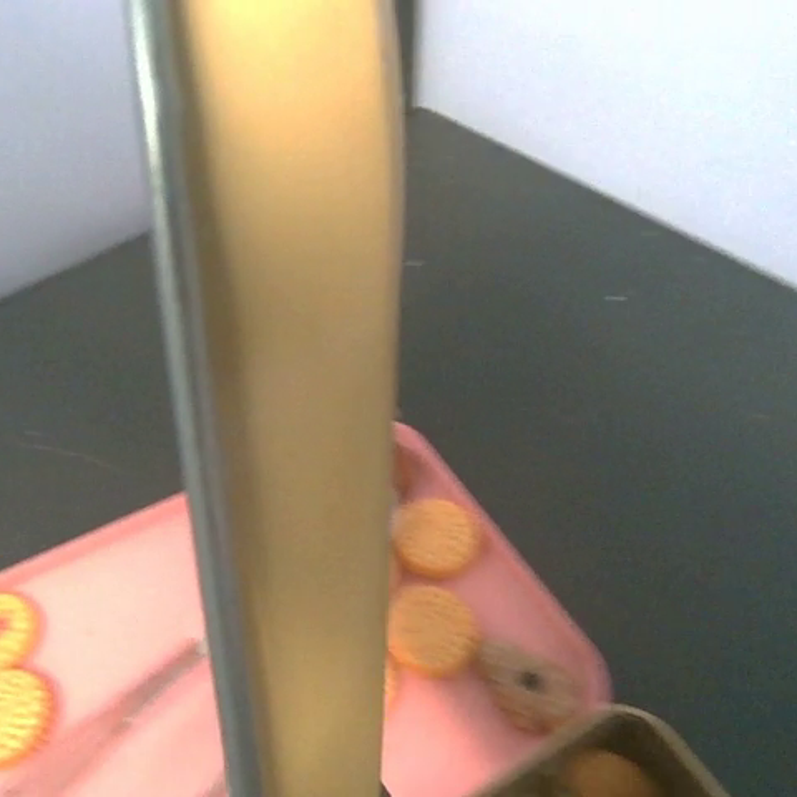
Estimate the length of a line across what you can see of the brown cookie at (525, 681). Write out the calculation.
True size ≈ 3.3 cm
Endpoints: (499, 708), (546, 661)
Size in pixels = √((546 - 499)² + (708 - 661)²) = 66 px
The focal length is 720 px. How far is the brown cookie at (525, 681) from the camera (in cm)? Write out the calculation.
Depth = focal length × true size / size in pixels = 720 × 3.3 / 66 = 36.0 cm
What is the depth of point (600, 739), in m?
0.298
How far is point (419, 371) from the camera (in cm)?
51.0
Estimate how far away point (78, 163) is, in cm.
65.1
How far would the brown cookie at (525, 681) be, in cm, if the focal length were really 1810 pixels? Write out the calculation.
Depth = focal length × true size / size in pixels = 1810 × 3.3 / 66 = 90.5 cm
